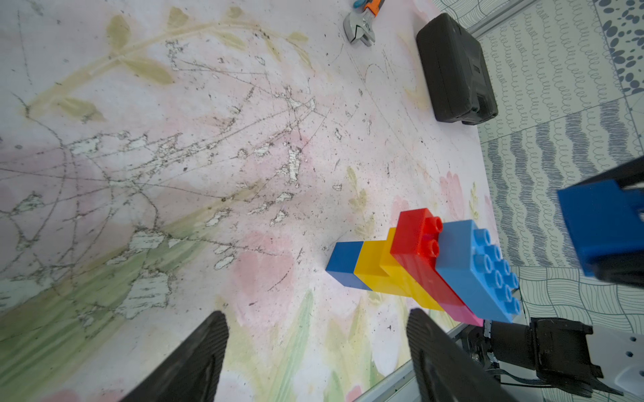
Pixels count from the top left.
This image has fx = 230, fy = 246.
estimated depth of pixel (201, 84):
7.2 inches.
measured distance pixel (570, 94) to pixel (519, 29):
9.3 inches.
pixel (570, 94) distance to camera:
22.4 inches.
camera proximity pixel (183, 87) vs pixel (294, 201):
Pixel (183, 87).
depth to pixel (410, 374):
11.2 inches.
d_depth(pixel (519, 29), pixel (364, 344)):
16.3 inches.
